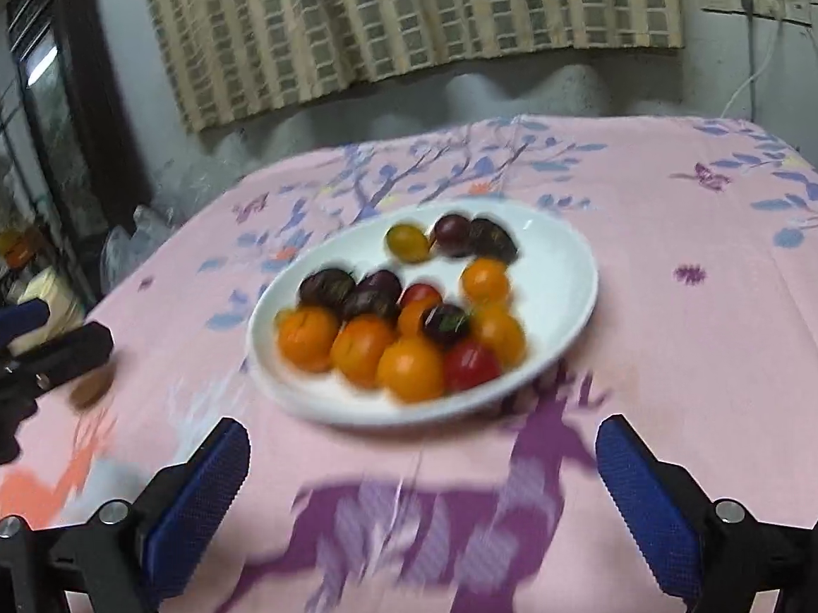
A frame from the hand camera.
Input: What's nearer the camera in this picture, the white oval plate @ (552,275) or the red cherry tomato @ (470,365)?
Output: The red cherry tomato.
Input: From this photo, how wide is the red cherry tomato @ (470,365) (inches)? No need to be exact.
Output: 1 in.
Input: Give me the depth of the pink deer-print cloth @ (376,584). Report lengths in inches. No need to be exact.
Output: 7 in.
